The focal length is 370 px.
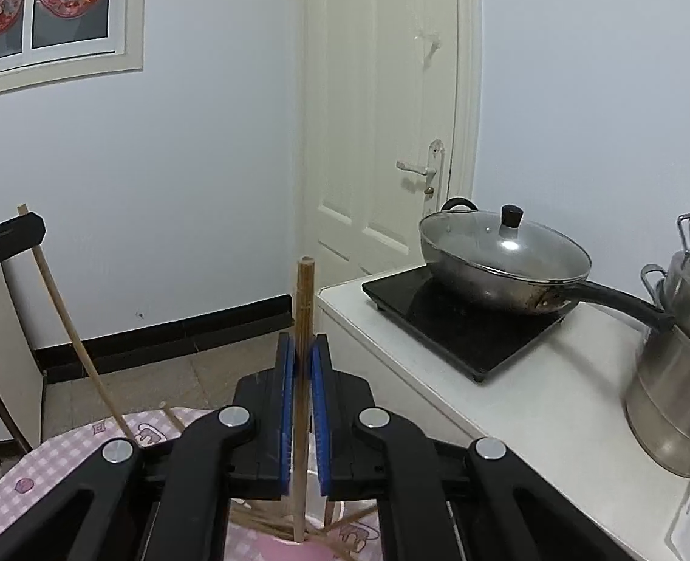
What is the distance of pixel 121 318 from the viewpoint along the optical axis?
152.3 cm

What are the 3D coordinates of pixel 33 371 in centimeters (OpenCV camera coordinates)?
(-130.4, 42.8, 115.9)

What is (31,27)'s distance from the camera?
2.769ft

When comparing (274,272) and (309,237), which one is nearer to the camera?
(309,237)

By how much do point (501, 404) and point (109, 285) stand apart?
5.212 ft

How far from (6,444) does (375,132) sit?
174.2 cm

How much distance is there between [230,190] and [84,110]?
0.74m

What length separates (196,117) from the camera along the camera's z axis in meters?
1.37

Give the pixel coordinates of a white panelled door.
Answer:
(380,99)

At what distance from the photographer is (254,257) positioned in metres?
1.80

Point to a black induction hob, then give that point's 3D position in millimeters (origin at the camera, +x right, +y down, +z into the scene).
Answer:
[453, 324], at (167, 68, 561)

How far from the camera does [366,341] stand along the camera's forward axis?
59.2cm

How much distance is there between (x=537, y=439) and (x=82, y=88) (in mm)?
1689

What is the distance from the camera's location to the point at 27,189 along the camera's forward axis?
1.06m

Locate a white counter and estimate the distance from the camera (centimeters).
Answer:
(574,378), 50.1 centimeters

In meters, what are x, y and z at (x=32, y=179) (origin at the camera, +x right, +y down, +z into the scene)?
(-1.227, -0.381, 1.065)

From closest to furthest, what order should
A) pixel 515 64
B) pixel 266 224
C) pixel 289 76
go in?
pixel 515 64 → pixel 289 76 → pixel 266 224

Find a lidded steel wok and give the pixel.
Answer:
(502, 263)

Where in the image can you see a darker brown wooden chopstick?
(301, 403)

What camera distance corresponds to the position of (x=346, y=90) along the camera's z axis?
1254 millimetres

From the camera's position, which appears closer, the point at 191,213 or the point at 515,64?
the point at 515,64

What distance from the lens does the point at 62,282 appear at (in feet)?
4.25
